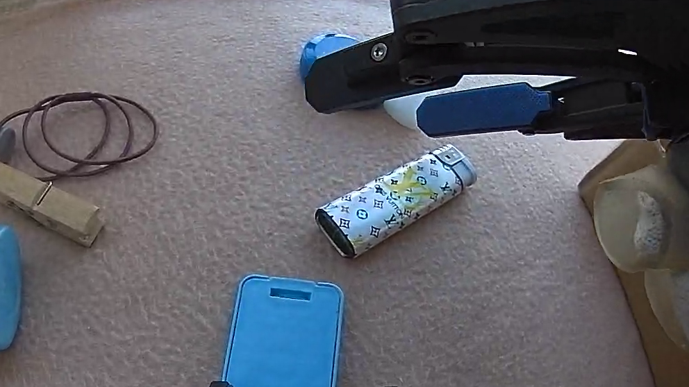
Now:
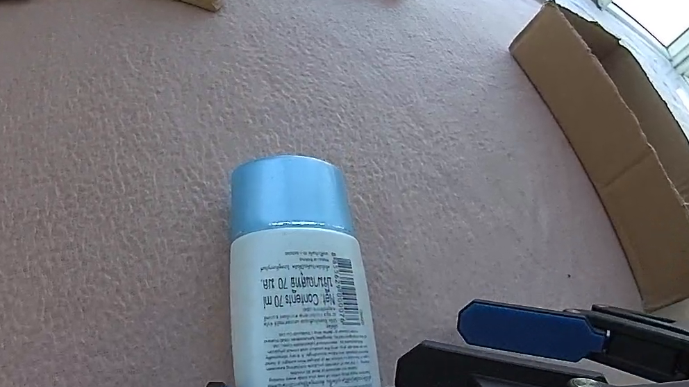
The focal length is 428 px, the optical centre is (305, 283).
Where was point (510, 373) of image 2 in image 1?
moved
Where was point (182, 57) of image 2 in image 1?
[32, 365]
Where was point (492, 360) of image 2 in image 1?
moved
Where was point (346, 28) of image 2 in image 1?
[309, 236]
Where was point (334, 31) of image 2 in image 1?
[284, 254]
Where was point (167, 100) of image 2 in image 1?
out of view
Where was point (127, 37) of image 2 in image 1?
out of view
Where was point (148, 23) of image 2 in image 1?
out of view
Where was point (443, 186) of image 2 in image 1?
out of view
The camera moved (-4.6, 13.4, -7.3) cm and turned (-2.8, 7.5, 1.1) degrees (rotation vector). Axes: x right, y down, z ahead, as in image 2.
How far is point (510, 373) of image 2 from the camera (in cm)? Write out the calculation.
Same point in image 1: it moved, so can't triangulate
Estimated depth ≈ 9.2 cm
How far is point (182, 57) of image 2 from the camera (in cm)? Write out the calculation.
Same point in image 1: (32, 365)
Lens distortion: too large to triangulate
Estimated depth ≈ 18.2 cm
